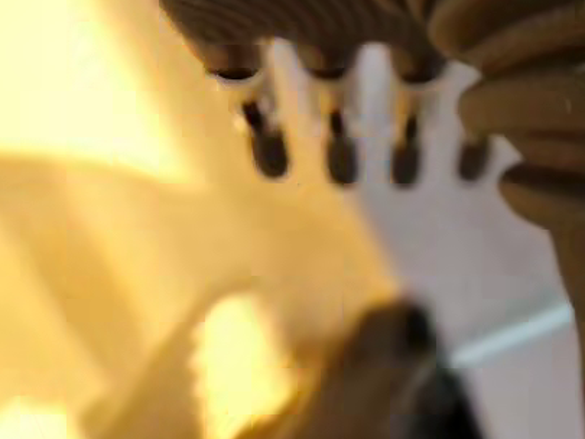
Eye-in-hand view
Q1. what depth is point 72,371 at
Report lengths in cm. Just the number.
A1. 12.4

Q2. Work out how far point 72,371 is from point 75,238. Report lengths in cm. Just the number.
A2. 3.8

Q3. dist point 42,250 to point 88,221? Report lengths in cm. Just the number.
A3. 1.6

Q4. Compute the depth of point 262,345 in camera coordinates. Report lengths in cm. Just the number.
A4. 16.3

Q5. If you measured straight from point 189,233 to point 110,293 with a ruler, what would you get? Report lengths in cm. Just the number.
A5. 3.7

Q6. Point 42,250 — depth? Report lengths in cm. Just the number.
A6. 13.2

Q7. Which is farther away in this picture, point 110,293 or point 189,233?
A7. point 189,233

